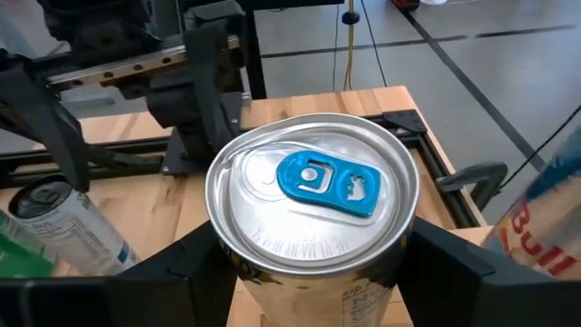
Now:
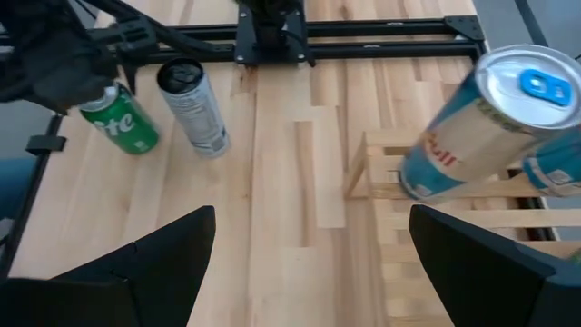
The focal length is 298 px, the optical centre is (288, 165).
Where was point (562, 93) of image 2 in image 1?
[362, 191]
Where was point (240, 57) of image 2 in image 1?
[165, 168]
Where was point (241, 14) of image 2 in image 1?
[172, 127]
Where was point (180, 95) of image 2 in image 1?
[32, 220]
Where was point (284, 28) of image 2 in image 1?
[210, 136]
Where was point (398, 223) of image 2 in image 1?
out of view
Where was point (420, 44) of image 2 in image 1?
hidden
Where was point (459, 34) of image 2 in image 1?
[400, 128]
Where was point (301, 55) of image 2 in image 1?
hidden
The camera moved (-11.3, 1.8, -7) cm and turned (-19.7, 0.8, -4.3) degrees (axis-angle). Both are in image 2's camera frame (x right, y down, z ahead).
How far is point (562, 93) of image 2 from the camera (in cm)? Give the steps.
In image 1: (362, 191)
Lens distortion: small
Corrected for the turn = (362, 191) rotated by (19.7, -0.8, 4.3) degrees = (361, 93)
Parallax in x = 361 - 562 = -201 px
Pixels from centre = 361 - 288 = 73 px
Depth = (focal length * move right - pixels from centre * move ahead) / parallax = (298 * (-11.3) - 73 * (-7)) / (-201) = (-3367.4 - (-511)) / (-201) = -2856.4 / (-201) = 14.2 cm
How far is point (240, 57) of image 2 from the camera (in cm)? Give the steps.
In image 1: (165, 168)
Lens distortion: small
Corrected for the turn = (165, 168) rotated by (19.7, -0.8, 4.3) degrees = (156, 51)
Parallax in x = 156 - 240 = -84 px
Pixels from centre = 156 - 288 = -132 px
Depth = (focal length * move right - pixels from centre * move ahead) / parallax = (298 * (-11.3) - (-132) * (-7)) / (-84) = (-3367.4 - 924) / (-84) = -4291.4 / (-84) = 51.1 cm
